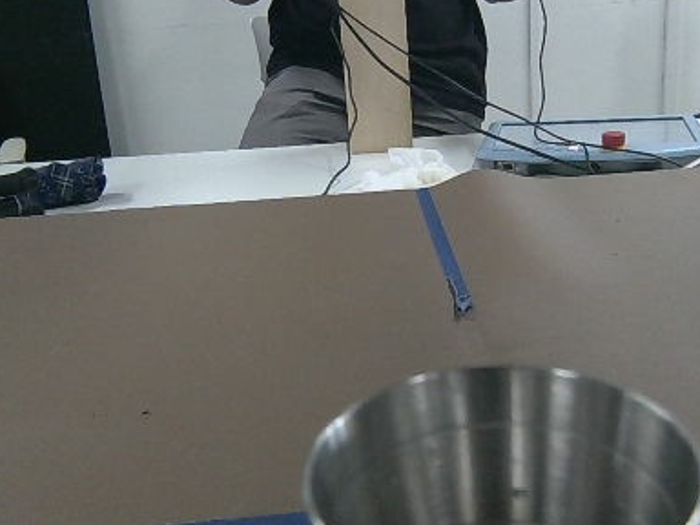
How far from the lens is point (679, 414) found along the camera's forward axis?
32.4cm

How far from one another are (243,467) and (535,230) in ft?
0.961

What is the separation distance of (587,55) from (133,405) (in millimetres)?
2383

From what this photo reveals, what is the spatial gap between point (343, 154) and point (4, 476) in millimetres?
964

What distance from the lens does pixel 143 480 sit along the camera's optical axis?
1.046ft

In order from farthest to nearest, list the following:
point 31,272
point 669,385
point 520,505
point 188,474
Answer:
1. point 31,272
2. point 669,385
3. point 188,474
4. point 520,505

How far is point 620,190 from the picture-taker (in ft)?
2.015

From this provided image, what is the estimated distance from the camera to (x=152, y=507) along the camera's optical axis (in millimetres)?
302

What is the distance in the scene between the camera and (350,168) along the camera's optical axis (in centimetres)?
116.5

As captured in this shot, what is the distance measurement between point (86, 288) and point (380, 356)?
206 mm

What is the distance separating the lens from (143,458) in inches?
13.12

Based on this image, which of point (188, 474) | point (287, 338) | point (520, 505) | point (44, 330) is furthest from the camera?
point (44, 330)

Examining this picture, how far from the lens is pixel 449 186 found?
25.63 inches

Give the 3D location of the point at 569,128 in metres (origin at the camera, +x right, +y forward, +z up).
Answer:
(0.315, 1.189, 0.192)

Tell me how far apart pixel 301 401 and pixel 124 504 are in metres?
0.084

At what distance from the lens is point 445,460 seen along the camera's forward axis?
0.407 feet

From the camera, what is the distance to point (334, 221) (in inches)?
23.62

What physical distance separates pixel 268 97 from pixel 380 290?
1038 mm

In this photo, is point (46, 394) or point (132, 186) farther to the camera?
point (132, 186)

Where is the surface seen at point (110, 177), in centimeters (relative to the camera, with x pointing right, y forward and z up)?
(-33.4, 122.2, 12.0)

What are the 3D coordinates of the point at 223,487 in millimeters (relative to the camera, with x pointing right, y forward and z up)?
(-44, 310, -80)

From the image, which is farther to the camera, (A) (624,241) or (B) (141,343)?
(A) (624,241)

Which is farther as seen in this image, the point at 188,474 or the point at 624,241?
the point at 624,241
